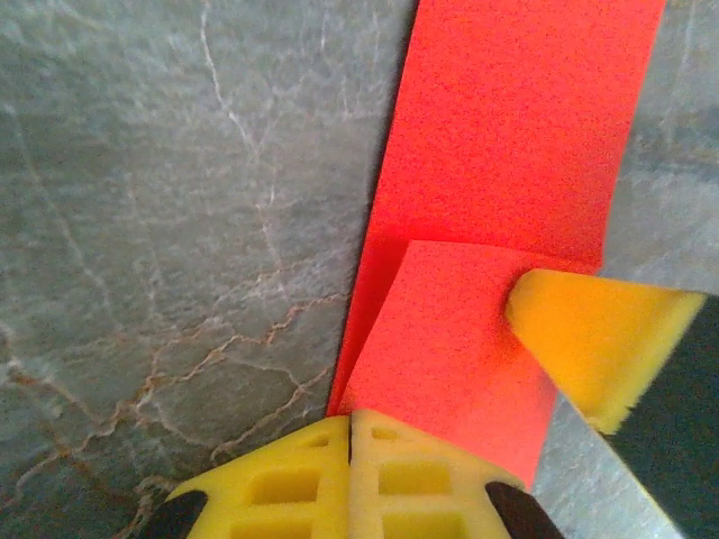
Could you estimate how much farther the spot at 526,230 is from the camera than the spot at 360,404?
21 millimetres.

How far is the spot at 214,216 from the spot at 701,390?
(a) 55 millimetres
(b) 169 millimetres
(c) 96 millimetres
c

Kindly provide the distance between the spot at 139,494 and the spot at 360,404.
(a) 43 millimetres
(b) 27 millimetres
a

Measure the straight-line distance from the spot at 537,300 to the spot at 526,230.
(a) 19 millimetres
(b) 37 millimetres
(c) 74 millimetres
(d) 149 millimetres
a

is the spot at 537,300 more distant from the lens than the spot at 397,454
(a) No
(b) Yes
b

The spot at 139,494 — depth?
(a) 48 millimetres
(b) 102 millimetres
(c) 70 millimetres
c

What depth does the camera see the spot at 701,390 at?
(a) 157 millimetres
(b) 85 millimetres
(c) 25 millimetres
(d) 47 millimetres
b

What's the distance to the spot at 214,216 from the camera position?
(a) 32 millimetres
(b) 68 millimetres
b

